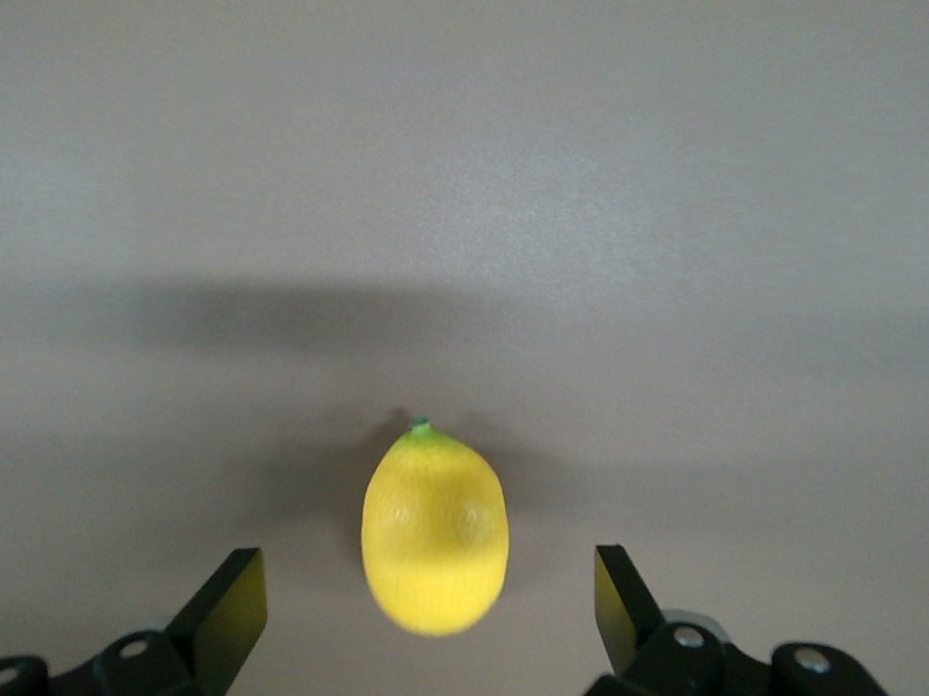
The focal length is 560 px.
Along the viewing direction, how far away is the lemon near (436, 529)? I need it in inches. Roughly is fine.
8 inches
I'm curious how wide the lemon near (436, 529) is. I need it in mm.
57 millimetres
